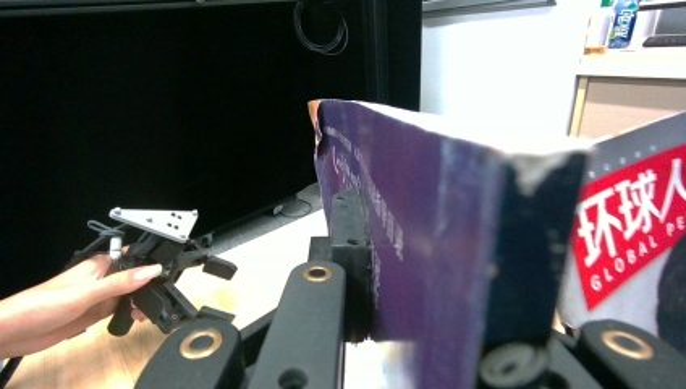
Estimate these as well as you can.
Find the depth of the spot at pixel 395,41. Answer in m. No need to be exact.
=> 1.5 m.
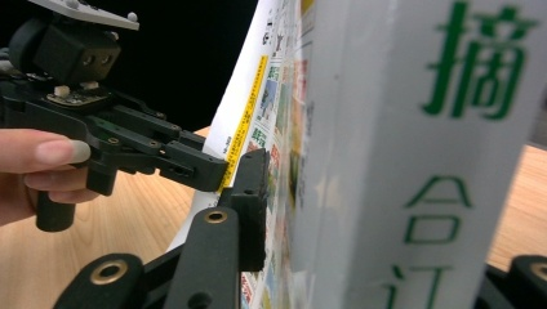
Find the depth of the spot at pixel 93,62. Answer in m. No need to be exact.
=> 0.2 m.
